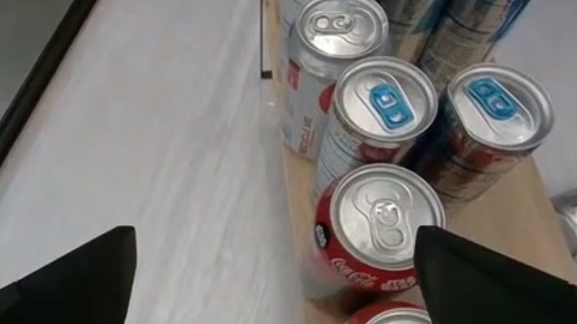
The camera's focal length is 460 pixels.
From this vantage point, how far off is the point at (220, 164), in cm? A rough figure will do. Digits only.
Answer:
53
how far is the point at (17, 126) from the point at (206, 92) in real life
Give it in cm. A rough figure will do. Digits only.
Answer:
24
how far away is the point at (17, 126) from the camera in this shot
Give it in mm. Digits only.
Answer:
529
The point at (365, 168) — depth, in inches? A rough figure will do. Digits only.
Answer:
9
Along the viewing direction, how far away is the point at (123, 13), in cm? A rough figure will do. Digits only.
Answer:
62
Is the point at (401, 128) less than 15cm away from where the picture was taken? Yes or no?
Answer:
No.
